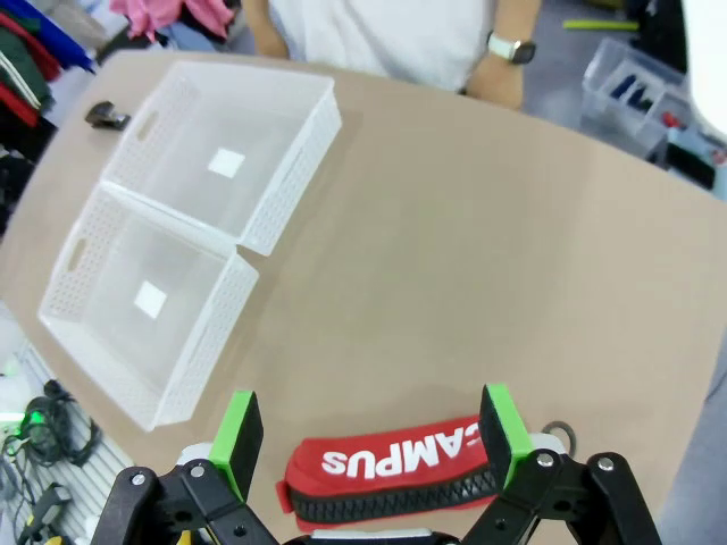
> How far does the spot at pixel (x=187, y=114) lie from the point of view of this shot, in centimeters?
56.3 centimeters.
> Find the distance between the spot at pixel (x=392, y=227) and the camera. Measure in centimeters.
43.8 centimeters.
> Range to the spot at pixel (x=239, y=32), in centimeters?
203.2 centimeters.
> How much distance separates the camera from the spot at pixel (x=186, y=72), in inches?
20.5 inches.
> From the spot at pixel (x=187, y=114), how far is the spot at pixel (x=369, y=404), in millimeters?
499 millimeters.
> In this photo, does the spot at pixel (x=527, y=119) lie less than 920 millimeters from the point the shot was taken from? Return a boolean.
True
